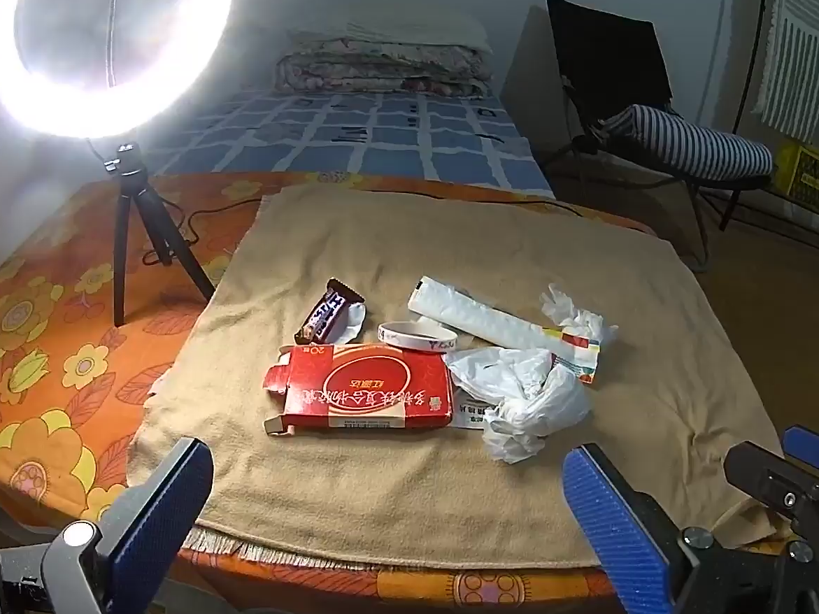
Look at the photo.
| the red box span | 0.153 m. |
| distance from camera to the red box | 0.351 m. |
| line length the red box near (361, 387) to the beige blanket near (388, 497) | 0.093 m. |
